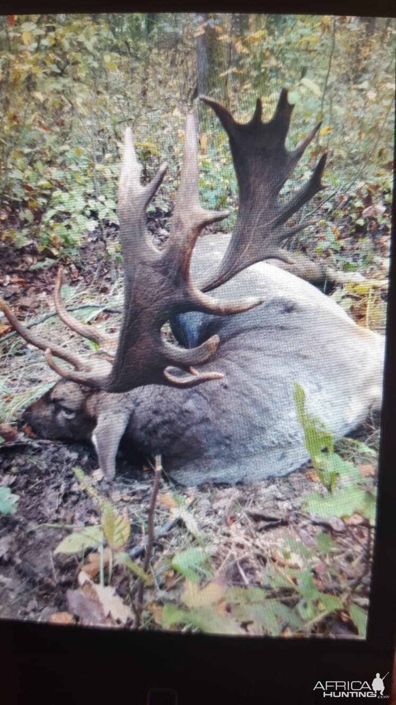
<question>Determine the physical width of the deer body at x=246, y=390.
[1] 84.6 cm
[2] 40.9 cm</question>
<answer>[2]</answer>
